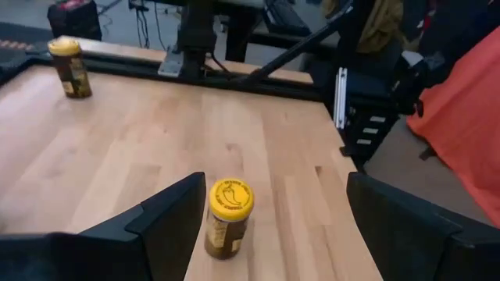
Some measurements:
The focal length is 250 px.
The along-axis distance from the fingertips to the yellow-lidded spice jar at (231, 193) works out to 0.142m.
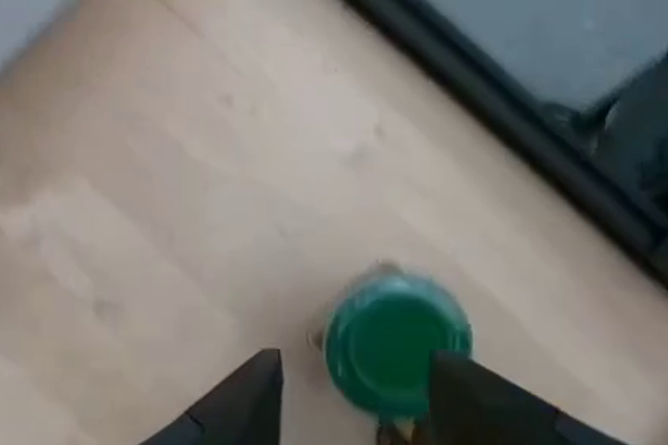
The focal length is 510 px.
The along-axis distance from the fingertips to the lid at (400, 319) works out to 0.041m.
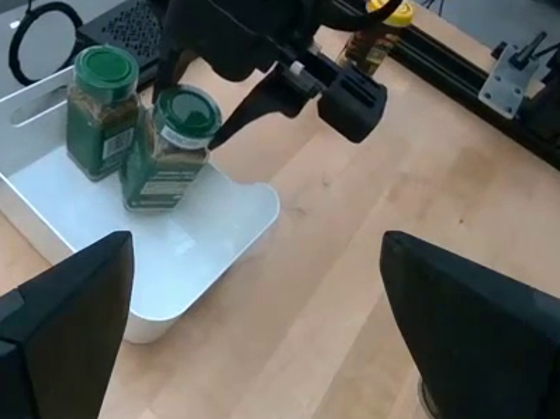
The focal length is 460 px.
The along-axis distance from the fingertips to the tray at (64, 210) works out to 0.238m.
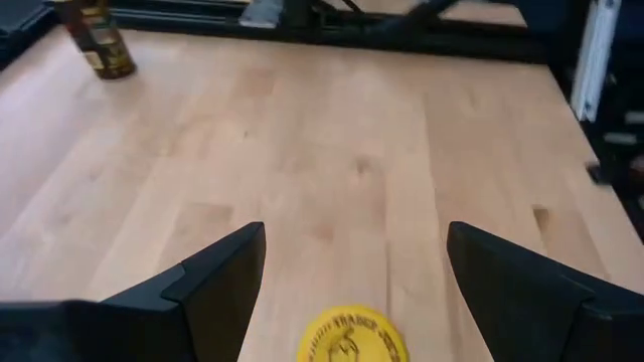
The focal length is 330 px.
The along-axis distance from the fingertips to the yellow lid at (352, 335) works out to 0.010m.
